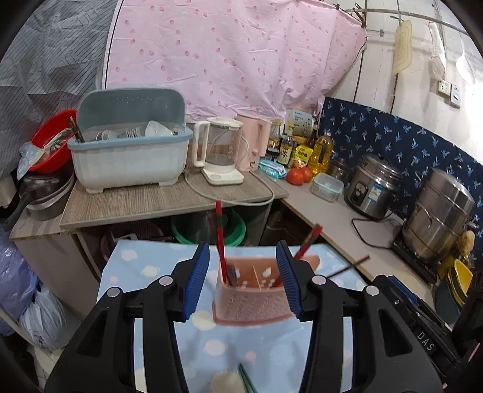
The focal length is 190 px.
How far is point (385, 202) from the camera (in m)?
0.656
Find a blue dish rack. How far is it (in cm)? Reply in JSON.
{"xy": [126, 151], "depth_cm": 43.1}
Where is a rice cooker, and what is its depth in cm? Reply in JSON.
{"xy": [372, 190], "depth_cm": 65.8}
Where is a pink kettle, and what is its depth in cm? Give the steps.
Pixel: (254, 139)
Edge pixels: (244, 171), (254, 117)
Size in the image = sqrt((254 - 244)^2 + (171 - 117)^2) = 55 px
Actual size ≈ 23.4 cm
Depth = focal length * actual size / size in the image = 190 * 23.4 / 55 = 80.8 cm
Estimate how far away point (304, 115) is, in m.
1.099
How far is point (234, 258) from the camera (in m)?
0.285
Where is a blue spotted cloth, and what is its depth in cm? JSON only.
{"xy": [144, 265], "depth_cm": 37.6}
